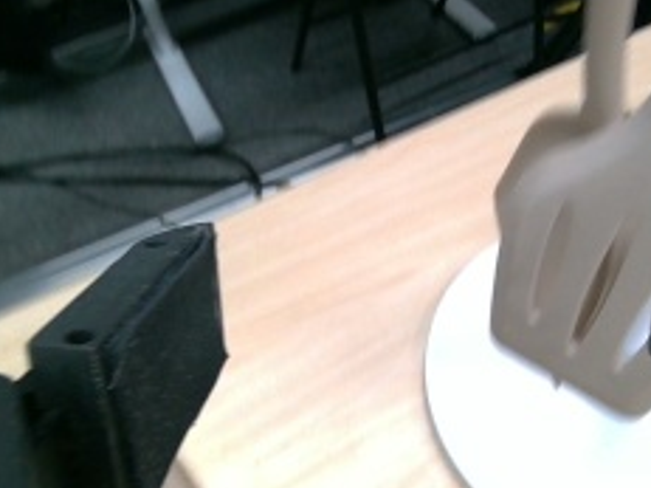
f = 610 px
Input: Find how much deeper pixel (x=159, y=218) is than pixel (x=412, y=193) in this image. (in cm) Format: JSON
Output: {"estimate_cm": 90}
Input: Camera-to-pixel (x=176, y=390) range, in cm? Format: JSON
Output: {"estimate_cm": 9}
Input: How far does pixel (x=243, y=162) lie from the point of view of this shot, in cm? Format: JSON
Output: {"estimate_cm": 141}
Input: Give me the range from the camera to pixel (x=328, y=102). (in cm) Format: JSON
Output: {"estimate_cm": 150}
